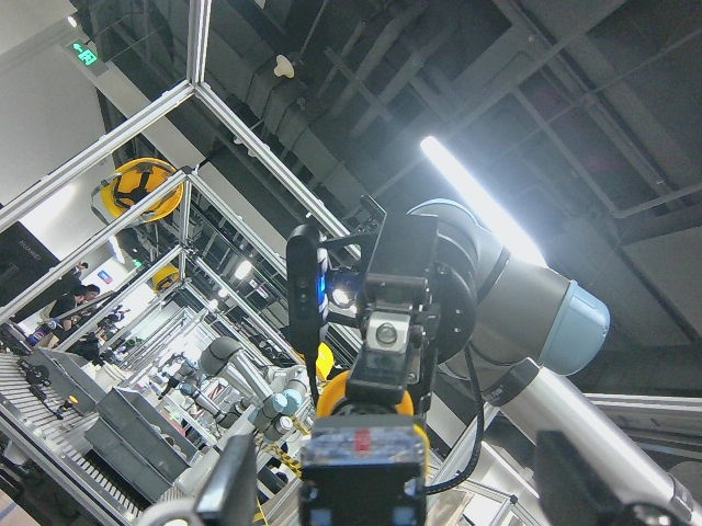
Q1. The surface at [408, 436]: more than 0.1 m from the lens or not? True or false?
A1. true

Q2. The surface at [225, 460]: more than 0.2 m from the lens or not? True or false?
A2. false

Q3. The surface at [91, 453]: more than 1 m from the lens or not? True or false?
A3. true

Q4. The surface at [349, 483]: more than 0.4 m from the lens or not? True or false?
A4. false

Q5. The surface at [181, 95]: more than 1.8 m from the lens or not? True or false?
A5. false

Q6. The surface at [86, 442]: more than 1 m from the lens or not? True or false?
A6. true

